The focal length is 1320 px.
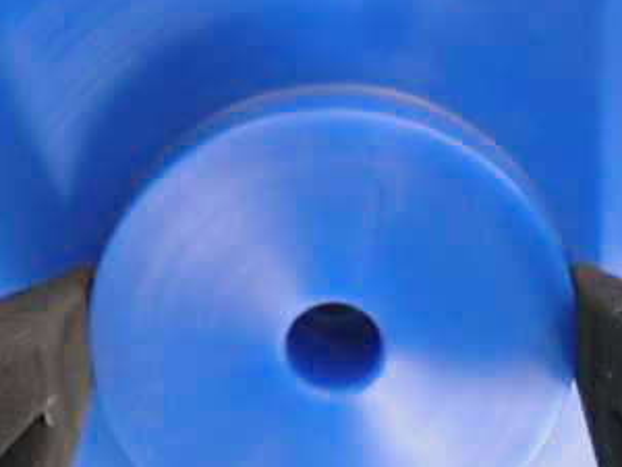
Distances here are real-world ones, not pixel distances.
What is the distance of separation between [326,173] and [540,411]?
40mm

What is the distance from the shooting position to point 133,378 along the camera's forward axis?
161 mm

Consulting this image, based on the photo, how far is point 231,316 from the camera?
0.159 m

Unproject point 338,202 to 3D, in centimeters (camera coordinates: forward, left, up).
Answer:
(15.5, -0.3, 0.4)

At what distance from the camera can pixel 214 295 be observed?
0.519 ft

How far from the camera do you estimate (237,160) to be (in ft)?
0.506

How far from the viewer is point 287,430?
163 mm

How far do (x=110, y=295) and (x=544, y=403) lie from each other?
0.054 m

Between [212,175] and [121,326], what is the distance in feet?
0.071

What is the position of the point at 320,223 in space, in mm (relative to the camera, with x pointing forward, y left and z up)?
(156, -1, 1)

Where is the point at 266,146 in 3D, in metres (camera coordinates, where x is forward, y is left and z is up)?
(0.154, 0.005, 0.010)

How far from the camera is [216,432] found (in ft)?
0.535

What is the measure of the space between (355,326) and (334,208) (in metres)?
0.020

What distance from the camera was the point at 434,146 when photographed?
154 mm

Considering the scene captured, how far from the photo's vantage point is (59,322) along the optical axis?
0.146 meters

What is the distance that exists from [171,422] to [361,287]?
2.9 cm

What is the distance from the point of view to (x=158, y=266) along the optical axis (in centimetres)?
15.7
